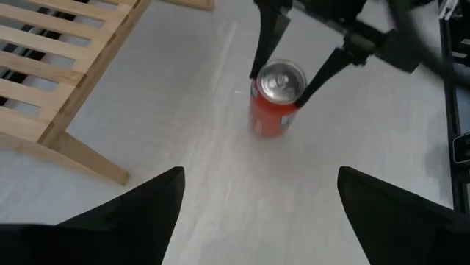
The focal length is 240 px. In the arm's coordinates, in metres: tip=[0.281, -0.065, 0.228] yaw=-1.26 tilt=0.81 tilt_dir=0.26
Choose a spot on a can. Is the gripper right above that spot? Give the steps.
Can: at (277, 103)
Where the gripper would land: (236, 226)
Error right in the picture ~ 0.041 m
Error up in the picture ~ 0.118 m
Picture right, in the arm's axes = (cos(yaw), sin(yaw)) = (cos(-1.26), sin(-1.26)) = (0.306, -0.952)
Picture up, in the arm's axes = (-sin(yaw), cos(yaw)) = (0.952, 0.306)
Move = error right * picture right + error up * picture up = 0.041 * (0.306, -0.952) + 0.118 * (0.952, 0.306) = (0.125, -0.003) m
Goal = tip + move = (0.281, -0.065) + (0.125, -0.003) = (0.406, -0.068) m
Length of the move = sqrt(0.125**2 + (-0.003)**2) = 0.125 m
Lined up (within 0.02 m)? 0.125 >= 0.02, so no
